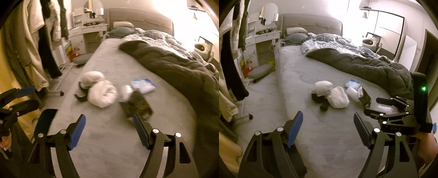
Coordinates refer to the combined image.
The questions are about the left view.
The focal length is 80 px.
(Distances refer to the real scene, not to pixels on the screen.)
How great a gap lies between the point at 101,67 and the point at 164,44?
87.5 cm

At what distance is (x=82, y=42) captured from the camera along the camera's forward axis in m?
1.408

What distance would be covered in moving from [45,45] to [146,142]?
0.771 m

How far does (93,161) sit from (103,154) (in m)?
0.025

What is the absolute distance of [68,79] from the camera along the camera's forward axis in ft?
3.533

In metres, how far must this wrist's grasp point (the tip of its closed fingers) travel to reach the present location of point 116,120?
0.061

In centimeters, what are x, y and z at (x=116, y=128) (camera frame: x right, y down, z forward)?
(1.4, 7.8, 16.7)

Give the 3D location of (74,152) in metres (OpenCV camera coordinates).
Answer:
(-0.073, 0.123, 0.129)

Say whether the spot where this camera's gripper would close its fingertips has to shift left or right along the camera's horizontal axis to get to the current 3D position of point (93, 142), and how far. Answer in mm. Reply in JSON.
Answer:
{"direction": "left", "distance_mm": 34}

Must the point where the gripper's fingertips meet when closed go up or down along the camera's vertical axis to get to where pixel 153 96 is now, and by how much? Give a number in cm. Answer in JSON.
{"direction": "up", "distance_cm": 2.5}

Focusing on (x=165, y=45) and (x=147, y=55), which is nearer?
(x=147, y=55)

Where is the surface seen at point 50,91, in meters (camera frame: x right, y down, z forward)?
(-0.706, -0.007, 0.838)

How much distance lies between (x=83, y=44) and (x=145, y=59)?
1.536m

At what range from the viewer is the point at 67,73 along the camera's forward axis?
3.914 ft

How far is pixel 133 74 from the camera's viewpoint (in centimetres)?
31.1

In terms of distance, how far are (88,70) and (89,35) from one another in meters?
1.534

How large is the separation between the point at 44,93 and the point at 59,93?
0.218 metres

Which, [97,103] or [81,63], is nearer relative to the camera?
[97,103]

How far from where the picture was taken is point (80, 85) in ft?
0.803

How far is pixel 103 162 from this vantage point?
0.115m

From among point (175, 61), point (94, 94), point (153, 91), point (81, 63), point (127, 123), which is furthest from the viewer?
point (81, 63)

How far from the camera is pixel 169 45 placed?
79.4cm

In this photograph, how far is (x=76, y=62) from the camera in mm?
1269

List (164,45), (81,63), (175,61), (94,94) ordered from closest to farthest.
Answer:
(94,94)
(175,61)
(164,45)
(81,63)

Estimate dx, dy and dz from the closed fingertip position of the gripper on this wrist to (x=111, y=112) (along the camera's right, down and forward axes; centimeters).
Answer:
(0.3, 1.1, 7.0)

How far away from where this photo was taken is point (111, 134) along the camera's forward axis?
15.9 cm

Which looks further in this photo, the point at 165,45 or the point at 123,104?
the point at 165,45
